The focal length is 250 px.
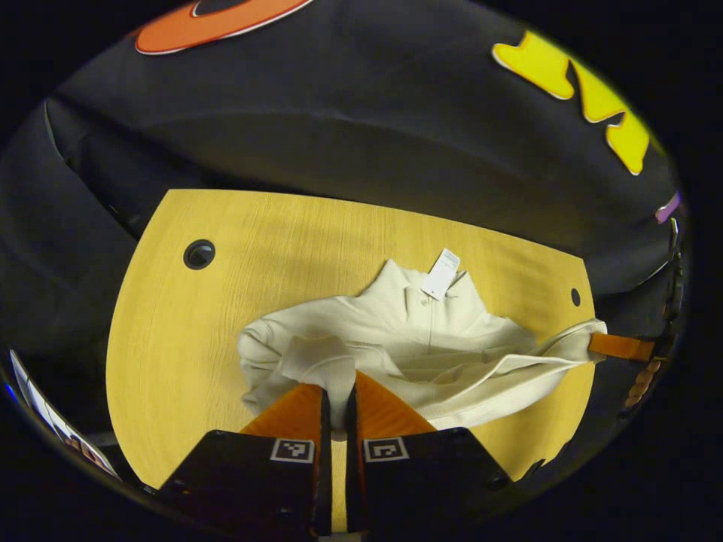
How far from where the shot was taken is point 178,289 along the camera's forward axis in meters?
0.277

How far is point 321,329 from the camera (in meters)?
0.290

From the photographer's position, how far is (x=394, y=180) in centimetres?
35.6

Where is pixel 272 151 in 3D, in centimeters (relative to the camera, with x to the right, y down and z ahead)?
(-13.1, -20.9, 30.8)

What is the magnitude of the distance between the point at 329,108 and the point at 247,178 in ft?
0.679

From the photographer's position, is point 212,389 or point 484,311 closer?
point 212,389

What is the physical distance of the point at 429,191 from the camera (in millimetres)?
371

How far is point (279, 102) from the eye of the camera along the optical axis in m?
0.227

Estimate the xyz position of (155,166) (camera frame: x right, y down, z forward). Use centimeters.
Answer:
(-41.8, -25.4, 31.4)

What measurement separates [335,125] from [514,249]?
1.395 feet

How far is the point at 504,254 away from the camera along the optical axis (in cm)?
42.0

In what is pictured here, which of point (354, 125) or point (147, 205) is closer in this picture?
point (354, 125)

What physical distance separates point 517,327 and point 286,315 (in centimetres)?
37.1

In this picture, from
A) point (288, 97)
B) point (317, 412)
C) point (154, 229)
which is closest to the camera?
point (317, 412)

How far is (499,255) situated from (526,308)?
0.416 ft

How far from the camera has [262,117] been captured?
0.246 meters

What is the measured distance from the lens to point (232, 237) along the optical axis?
1.085ft

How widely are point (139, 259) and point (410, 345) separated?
46.1 cm

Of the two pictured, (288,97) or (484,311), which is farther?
(484,311)

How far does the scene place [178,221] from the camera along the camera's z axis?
0.322 meters

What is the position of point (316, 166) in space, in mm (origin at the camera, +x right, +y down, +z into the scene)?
(-67, -185, 339)

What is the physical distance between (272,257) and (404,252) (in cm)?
20.2

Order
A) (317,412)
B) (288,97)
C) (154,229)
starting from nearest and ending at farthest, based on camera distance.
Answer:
(317,412), (288,97), (154,229)
